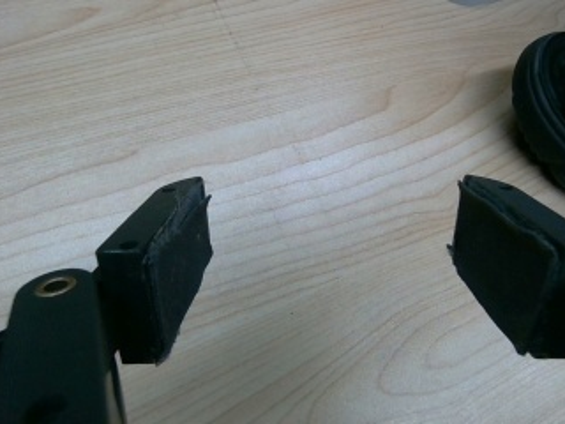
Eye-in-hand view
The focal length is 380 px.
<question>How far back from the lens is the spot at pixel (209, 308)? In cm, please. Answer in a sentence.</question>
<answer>The camera is separated from the spot at pixel (209, 308) by 15.0 cm.</answer>
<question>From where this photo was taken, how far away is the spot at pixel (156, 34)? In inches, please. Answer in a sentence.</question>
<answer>The range from the camera to the spot at pixel (156, 34) is 8.1 in.</answer>
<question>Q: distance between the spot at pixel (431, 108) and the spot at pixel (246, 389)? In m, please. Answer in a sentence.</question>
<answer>The straight-line distance between the spot at pixel (431, 108) and the spot at pixel (246, 389) is 0.166 m.</answer>
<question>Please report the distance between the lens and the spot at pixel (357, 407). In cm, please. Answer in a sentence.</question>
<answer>The distance from the camera to the spot at pixel (357, 407) is 13.9 cm.</answer>
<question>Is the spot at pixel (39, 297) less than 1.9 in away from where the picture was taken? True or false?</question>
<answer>false</answer>
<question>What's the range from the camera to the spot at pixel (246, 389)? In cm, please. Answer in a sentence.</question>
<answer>In this image, the depth of the spot at pixel (246, 389) is roughly 13.9 cm.</answer>
